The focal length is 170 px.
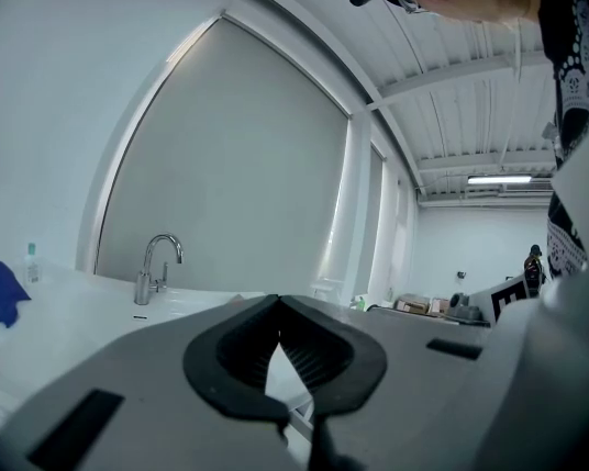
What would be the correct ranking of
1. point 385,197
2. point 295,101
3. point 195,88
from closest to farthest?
point 195,88 → point 295,101 → point 385,197

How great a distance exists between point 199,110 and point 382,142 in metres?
2.177

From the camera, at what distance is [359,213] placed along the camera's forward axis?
144.9cm

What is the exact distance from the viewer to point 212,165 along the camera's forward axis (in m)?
0.726

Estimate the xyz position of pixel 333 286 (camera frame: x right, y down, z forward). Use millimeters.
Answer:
(106, 137, 444)

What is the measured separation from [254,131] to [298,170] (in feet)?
1.350

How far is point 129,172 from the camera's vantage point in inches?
18.67

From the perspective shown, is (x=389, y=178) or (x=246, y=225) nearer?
(x=246, y=225)

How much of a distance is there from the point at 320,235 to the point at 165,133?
1243mm

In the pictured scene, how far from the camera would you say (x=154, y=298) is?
0.452 metres

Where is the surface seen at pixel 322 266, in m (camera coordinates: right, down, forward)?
(0.242, 0.266, 1.429)

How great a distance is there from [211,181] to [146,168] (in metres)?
0.315

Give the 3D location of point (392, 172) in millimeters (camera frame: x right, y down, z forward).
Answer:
(1472, -888, 2183)

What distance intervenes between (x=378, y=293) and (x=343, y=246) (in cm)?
113.8

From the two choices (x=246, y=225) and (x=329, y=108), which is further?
(x=329, y=108)

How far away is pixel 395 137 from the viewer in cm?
197.8

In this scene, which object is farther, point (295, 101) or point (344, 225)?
point (344, 225)

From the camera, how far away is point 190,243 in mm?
703

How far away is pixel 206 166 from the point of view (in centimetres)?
70.4

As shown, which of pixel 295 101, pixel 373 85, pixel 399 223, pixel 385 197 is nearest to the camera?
pixel 295 101

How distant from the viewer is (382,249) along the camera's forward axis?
2.125 meters

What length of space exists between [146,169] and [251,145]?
0.572m

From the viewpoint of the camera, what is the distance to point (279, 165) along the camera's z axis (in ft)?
3.310
